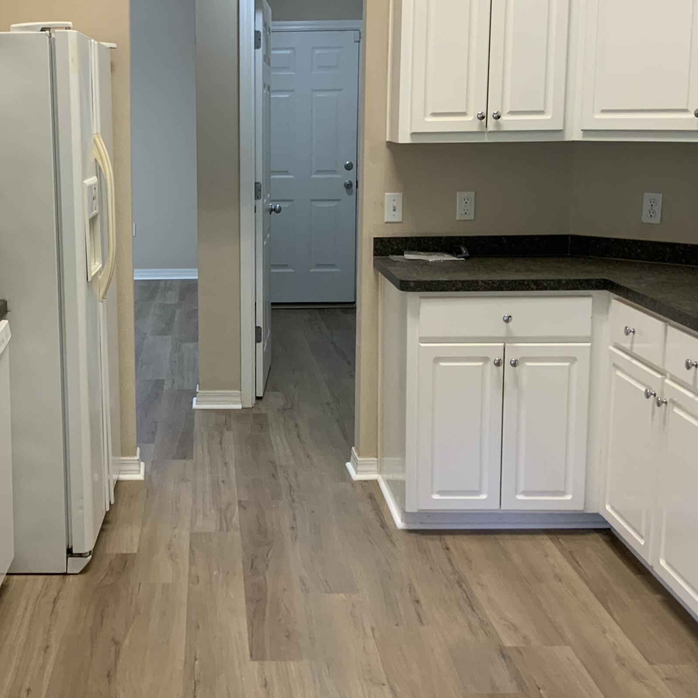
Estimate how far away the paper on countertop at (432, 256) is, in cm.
420.8
